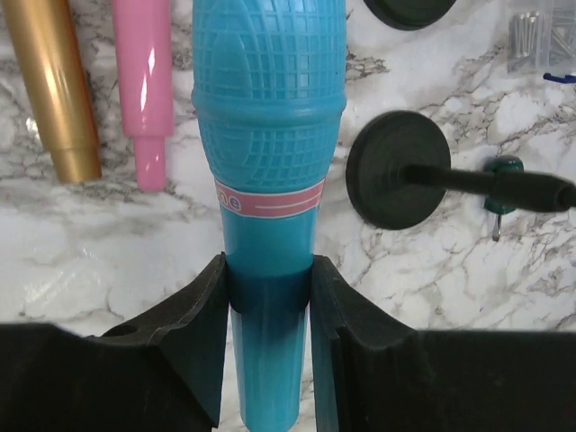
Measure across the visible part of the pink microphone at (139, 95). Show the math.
Actual size: about 3.1 cm
Endpoints: (120, 96), (172, 94)
Apparent size = sqrt((172 - 120)^2 + (96 - 94)^2) = 52 px
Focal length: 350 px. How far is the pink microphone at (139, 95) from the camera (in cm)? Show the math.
Depth = focal length * actual size / apparent size = 350 * 3.1 / 52 = 20.9 cm
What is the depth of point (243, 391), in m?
0.164
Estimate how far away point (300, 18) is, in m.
0.079
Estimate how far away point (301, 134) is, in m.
0.093
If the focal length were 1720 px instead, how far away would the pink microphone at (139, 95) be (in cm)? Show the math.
Depth = focal length * actual size / apparent size = 1720 * 3.1 / 52 = 102.5 cm
